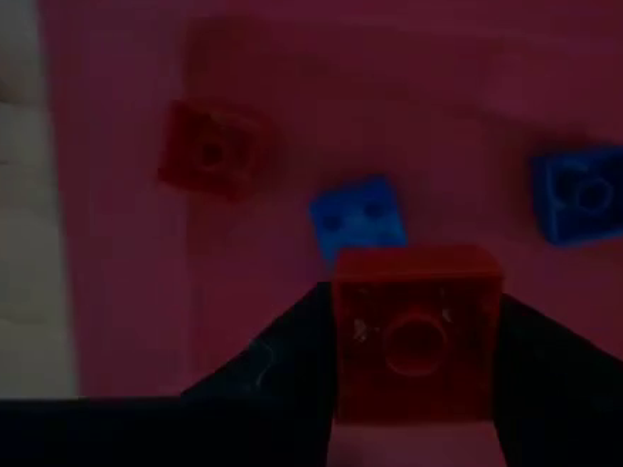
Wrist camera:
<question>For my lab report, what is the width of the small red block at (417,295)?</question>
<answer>3.0 cm</answer>
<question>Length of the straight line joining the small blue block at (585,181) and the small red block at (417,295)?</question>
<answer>11.7 cm</answer>
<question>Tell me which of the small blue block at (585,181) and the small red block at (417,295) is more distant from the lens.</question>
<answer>the small blue block</answer>
